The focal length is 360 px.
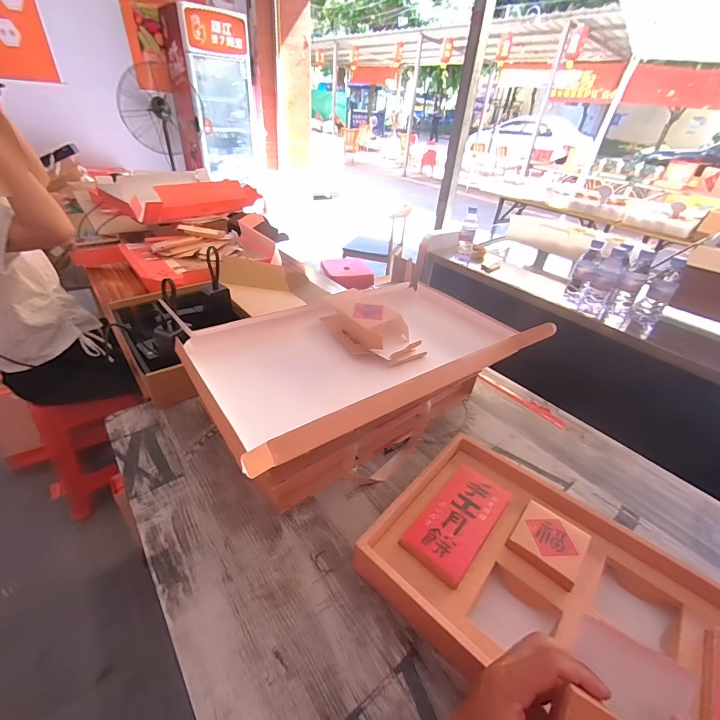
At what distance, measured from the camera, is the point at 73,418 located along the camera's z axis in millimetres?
1150

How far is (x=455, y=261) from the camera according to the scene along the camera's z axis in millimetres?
1335

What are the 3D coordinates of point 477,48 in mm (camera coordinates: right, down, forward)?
(667, -1772, 2058)

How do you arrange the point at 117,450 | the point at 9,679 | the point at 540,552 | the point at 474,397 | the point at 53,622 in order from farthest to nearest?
the point at 53,622 > the point at 9,679 > the point at 474,397 > the point at 117,450 > the point at 540,552

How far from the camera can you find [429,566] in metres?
0.459

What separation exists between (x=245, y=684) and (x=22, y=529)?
54.07 inches

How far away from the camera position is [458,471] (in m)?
0.585

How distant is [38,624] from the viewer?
3.354 feet

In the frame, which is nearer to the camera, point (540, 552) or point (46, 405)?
point (540, 552)

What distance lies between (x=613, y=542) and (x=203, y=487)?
2.004ft

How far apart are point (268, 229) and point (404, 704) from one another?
1.677 meters

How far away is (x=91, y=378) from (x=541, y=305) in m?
1.398

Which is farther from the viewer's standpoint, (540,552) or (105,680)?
(105,680)

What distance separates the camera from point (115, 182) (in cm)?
152.7

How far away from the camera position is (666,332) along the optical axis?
39.06 inches

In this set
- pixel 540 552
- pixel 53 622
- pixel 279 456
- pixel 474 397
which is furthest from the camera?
pixel 53 622

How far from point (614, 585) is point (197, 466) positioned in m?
0.649

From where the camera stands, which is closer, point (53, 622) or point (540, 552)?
point (540, 552)

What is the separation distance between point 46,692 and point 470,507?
47.50 inches

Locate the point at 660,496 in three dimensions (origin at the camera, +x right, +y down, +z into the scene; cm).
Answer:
(52.0, 23.6, 62.6)

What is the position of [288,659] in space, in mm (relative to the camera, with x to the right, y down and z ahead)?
(-80, 335, 405)

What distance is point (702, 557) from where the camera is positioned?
1.766 ft

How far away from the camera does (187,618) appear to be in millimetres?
430
